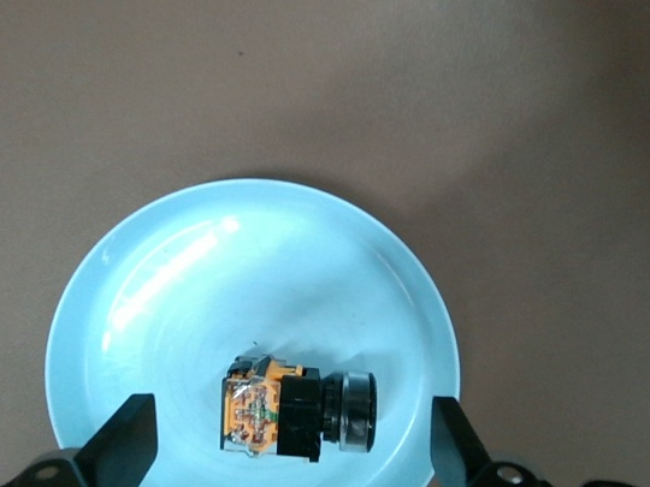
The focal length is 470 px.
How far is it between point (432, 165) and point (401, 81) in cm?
4.1

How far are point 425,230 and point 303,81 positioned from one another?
0.089m

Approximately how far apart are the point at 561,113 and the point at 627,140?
0.035 meters

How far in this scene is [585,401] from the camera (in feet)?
0.770

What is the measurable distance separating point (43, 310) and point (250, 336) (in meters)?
0.100

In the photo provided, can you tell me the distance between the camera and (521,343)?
230 millimetres

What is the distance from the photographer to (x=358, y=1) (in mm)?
210

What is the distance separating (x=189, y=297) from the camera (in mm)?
216

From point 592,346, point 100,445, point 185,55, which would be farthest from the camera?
point 592,346

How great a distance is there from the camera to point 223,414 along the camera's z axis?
0.198 m

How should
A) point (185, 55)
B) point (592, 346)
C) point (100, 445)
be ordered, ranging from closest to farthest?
point (100, 445) < point (185, 55) < point (592, 346)

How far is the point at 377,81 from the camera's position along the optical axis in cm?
21.4

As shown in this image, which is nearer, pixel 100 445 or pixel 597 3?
pixel 100 445

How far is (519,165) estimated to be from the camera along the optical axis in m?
0.220

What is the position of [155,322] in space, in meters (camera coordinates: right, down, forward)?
(-0.079, 0.037, 0.216)

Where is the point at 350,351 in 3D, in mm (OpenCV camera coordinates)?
(12, 51, 221)

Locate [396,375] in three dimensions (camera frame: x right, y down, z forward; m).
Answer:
(0.034, 0.063, 0.221)

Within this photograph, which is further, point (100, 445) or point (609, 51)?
point (609, 51)

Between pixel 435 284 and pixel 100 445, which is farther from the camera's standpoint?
pixel 435 284

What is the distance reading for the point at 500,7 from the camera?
0.212 metres

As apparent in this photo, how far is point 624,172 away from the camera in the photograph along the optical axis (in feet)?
0.729

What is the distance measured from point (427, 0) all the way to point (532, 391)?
195mm

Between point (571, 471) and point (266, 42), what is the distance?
0.261 meters
